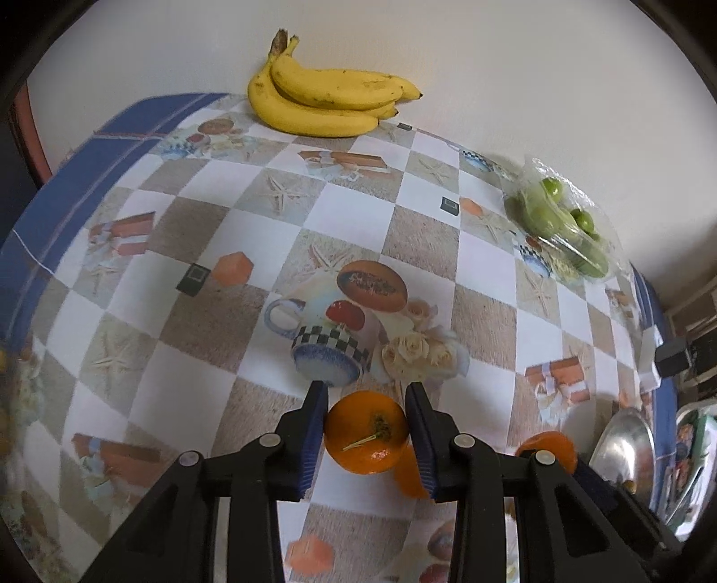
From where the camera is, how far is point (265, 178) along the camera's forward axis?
22.4cm

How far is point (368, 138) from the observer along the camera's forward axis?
287 millimetres

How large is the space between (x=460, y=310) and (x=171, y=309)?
0.22 meters

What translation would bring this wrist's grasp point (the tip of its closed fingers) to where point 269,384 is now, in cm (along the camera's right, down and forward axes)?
(-5.7, 0.7, 2.8)

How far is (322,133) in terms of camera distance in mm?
260

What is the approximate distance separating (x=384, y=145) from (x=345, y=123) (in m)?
0.06

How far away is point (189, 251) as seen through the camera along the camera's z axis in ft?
0.59

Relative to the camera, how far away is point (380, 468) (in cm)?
10.0

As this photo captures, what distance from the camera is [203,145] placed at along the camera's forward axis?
23.2cm

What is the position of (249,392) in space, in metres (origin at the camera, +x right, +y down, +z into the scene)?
(-0.070, 0.047, 0.154)

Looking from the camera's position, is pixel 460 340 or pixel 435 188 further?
pixel 435 188

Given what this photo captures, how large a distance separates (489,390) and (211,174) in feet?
1.03

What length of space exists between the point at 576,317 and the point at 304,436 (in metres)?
0.31

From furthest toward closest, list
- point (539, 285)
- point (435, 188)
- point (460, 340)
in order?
1. point (435, 188)
2. point (539, 285)
3. point (460, 340)

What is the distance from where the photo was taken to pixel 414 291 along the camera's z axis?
207mm

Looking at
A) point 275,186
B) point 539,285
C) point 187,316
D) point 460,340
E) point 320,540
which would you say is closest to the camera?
point 320,540

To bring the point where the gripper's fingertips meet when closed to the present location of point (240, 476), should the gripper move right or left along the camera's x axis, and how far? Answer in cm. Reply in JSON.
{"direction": "left", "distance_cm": 3.3}

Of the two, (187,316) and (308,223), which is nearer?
(187,316)

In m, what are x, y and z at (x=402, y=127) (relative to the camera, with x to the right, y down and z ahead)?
(0.055, -0.266, 0.320)

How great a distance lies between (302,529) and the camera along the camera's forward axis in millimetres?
126

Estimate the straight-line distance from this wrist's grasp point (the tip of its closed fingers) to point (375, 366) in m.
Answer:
0.05

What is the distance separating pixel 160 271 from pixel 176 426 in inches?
4.59

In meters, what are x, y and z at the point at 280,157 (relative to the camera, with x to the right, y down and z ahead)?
(-0.085, -0.163, 0.241)

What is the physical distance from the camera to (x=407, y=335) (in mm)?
191

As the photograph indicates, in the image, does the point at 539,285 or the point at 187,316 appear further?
the point at 539,285

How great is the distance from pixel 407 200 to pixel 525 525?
25.9 cm

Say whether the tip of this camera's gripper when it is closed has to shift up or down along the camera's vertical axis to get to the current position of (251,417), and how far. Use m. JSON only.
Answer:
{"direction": "down", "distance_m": 0.027}
